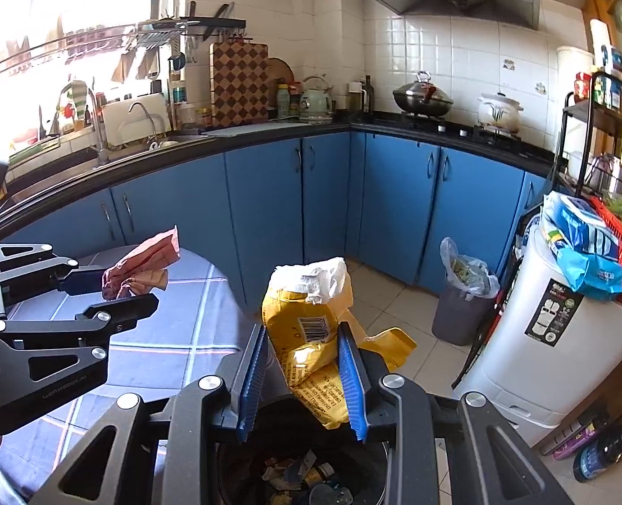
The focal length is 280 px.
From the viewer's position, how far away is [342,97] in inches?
59.03

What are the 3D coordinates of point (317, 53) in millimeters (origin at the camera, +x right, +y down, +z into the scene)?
(52, -1274, 1434)

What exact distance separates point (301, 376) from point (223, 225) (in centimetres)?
87.6

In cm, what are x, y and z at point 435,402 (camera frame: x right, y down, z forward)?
(3.8, 4.4, 6.8)

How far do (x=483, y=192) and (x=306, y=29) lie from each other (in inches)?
57.80

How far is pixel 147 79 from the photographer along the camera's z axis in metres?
0.901

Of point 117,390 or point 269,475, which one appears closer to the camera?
point 117,390

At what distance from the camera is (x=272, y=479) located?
386 millimetres

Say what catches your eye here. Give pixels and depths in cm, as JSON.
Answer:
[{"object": "yellow packet", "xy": [311, 337], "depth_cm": 10.8}]

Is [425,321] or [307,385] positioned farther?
[425,321]

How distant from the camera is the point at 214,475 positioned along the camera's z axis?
45mm

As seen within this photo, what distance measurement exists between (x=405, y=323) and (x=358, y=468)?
0.895 metres

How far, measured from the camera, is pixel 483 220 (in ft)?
3.300

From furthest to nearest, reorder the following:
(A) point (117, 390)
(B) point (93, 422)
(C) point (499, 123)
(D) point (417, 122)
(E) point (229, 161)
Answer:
(D) point (417, 122) → (C) point (499, 123) → (E) point (229, 161) → (A) point (117, 390) → (B) point (93, 422)

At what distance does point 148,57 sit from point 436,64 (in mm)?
1536

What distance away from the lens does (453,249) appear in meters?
1.035

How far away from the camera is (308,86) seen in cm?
143.4

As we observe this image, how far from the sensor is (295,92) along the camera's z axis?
4.854 ft
